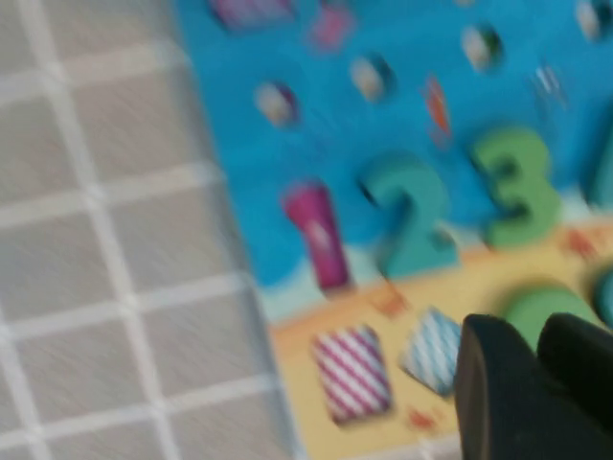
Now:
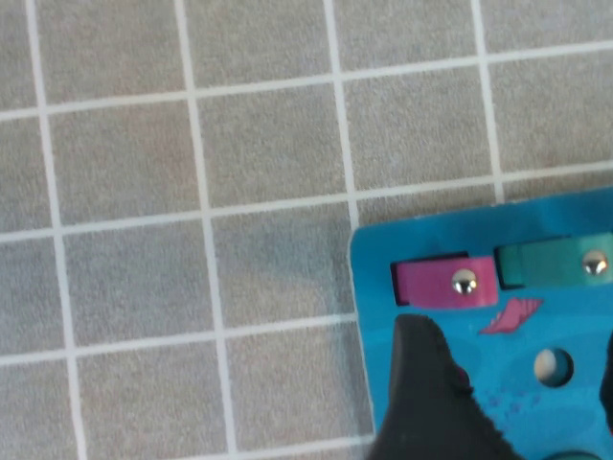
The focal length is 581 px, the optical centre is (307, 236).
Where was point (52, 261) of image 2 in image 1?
out of view
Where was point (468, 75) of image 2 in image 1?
out of view
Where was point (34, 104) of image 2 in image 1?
out of view
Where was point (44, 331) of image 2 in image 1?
out of view
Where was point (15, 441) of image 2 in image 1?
out of view
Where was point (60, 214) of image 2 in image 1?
out of view
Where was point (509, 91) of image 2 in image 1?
out of view
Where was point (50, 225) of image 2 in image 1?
out of view
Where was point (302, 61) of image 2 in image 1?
out of view
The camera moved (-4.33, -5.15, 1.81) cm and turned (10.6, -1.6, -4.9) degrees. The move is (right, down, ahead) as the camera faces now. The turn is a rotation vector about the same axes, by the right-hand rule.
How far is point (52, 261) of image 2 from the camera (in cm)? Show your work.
In image 1: out of view, so can't triangulate
Estimated depth ≈ 19.5 cm
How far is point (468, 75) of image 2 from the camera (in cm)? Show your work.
In image 1: out of view, so can't triangulate
Estimated depth ≈ 19.8 cm
